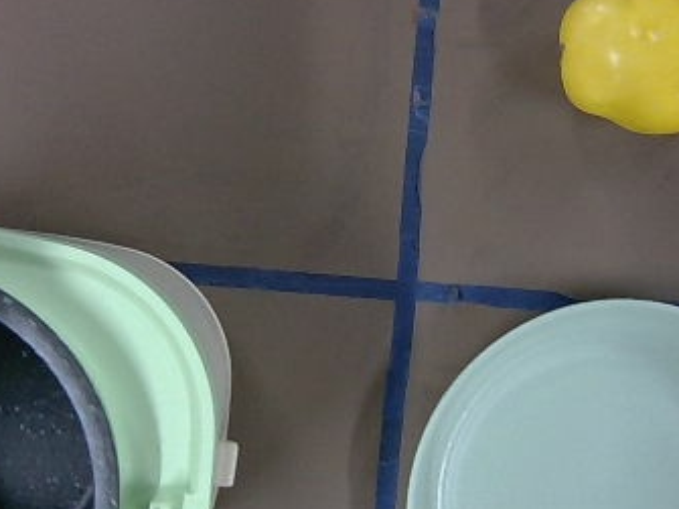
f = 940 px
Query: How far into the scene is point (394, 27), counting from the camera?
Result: 45.0 cm
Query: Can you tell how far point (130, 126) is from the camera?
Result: 44.8 cm
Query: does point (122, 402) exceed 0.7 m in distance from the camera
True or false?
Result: False
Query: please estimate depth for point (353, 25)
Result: 45.0 cm
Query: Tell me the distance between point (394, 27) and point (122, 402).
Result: 25.2 cm
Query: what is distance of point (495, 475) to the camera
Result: 44.8 cm
